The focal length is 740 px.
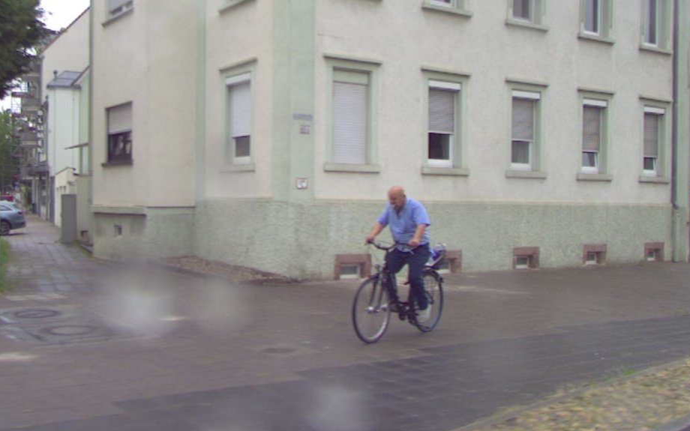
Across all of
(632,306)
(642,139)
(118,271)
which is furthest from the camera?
(642,139)

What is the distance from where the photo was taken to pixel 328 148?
47.9ft

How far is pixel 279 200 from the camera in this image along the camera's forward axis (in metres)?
14.3

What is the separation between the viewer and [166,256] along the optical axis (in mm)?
16311

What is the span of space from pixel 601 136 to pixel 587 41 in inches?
92.6

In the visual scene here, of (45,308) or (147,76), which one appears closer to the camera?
(45,308)

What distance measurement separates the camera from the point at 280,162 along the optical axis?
14.3 metres

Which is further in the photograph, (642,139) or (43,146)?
(43,146)

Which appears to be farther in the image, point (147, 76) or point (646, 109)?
point (646, 109)

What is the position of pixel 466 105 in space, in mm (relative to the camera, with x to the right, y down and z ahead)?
(2562, -2328, 17075)

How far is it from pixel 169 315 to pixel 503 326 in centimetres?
408

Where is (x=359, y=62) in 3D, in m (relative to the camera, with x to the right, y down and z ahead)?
(0.24, -2.93, 15.06)

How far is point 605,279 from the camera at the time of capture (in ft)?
52.4

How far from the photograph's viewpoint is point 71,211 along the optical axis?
78.1ft

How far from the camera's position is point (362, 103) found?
50.2 ft

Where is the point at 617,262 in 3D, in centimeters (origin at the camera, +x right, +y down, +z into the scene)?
(654, 112, 1999)

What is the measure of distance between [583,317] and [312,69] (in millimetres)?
6527

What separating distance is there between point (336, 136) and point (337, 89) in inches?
34.3

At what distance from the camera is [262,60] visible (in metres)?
14.8

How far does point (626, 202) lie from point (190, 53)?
11798 millimetres

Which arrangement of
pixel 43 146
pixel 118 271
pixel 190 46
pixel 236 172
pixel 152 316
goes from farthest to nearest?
pixel 43 146, pixel 190 46, pixel 236 172, pixel 118 271, pixel 152 316

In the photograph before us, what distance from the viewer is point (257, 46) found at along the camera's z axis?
14891 millimetres

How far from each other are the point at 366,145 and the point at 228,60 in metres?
3.45
